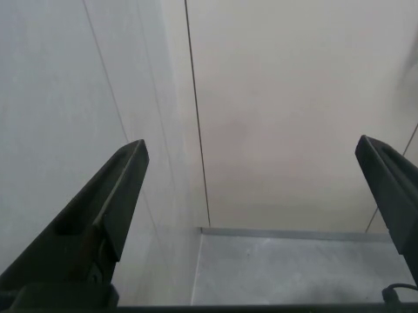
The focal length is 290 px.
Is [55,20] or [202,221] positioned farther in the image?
[202,221]

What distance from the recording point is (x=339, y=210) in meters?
0.647

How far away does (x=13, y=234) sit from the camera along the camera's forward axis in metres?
0.152

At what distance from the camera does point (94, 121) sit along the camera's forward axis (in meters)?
0.219

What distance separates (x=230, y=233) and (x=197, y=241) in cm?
11.2

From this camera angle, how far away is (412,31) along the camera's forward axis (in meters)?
0.376

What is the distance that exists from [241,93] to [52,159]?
338mm

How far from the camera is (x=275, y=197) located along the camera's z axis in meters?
0.630

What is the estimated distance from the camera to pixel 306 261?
0.743 meters

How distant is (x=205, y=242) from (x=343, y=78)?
56.2cm

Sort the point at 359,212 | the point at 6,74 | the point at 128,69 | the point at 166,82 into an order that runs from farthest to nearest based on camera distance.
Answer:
the point at 359,212 → the point at 166,82 → the point at 128,69 → the point at 6,74

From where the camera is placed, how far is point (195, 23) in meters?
0.396

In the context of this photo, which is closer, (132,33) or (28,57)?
(28,57)

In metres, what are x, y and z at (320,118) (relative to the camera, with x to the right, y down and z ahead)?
(0.197, -0.067, 0.485)

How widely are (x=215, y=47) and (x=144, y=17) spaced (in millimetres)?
130

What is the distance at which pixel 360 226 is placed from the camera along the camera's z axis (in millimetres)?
681

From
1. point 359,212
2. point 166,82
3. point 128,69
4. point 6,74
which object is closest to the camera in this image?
point 6,74

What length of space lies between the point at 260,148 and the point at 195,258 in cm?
35.6

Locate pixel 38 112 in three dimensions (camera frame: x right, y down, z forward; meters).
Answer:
(-0.093, -0.024, 0.164)

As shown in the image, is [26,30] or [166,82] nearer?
[26,30]

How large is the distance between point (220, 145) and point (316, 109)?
18.4 centimetres

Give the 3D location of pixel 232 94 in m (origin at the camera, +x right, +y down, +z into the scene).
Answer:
(0.039, -0.102, 0.466)

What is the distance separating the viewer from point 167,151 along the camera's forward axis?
16.63 inches
